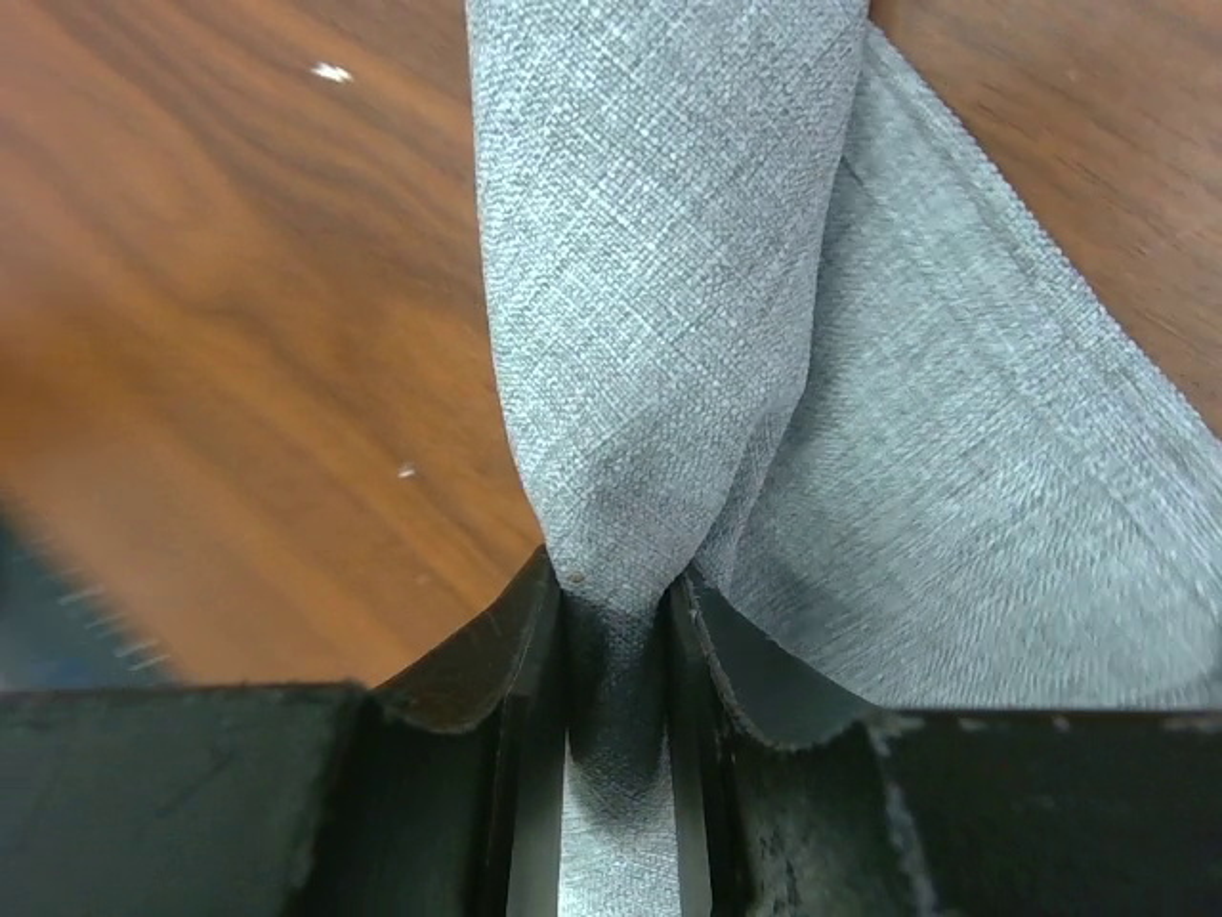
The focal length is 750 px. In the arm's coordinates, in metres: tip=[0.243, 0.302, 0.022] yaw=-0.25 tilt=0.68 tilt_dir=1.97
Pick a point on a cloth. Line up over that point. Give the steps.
Cloth: pixel (739, 352)
Where the gripper would land: (648, 534)
Error right in the image ≈ 0.028 m
Error up in the image ≈ 0.047 m
Image right, in the arm's axes = (cos(yaw), sin(yaw)) = (cos(-0.25), sin(-0.25)) = (0.969, -0.247)
Image up, in the arm's axes = (-sin(yaw), cos(yaw)) = (0.247, 0.969)
Move = error right · image right + error up · image up = 0.028 · (0.969, -0.247) + 0.047 · (0.247, 0.969) = (0.039, 0.039) m
Goal = tip + move = (0.243, 0.302) + (0.039, 0.039) = (0.282, 0.341) m
Length of the move = √(0.039² + 0.039²) = 0.055 m
Lined up already (within 0.02 m)? 0.055 ≥ 0.02, so no
